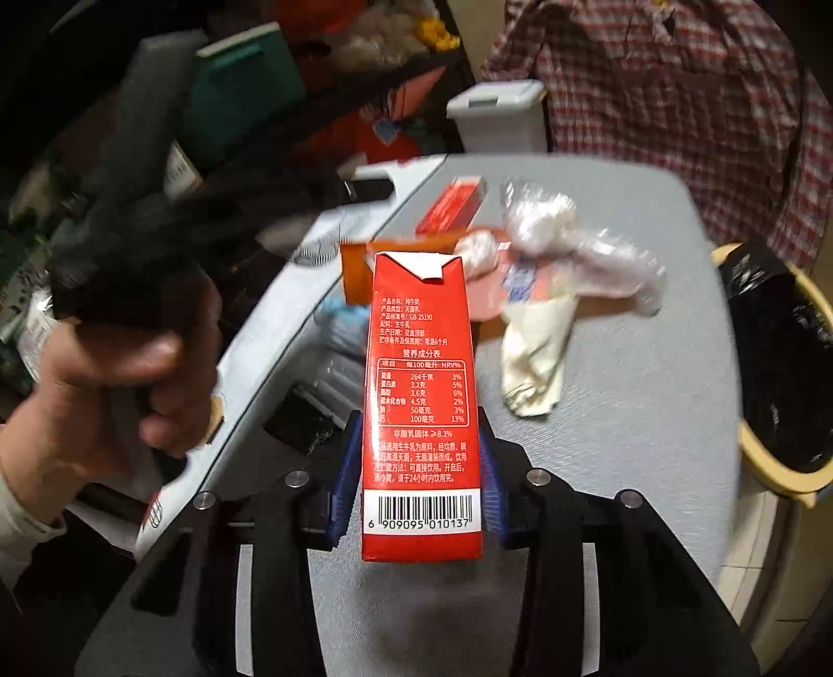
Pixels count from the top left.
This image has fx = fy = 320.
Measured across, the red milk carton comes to 3.6 centimetres.
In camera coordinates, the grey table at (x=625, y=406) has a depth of 16.3 centimetres.
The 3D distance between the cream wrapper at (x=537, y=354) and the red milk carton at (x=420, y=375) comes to 9.5 centimetres.
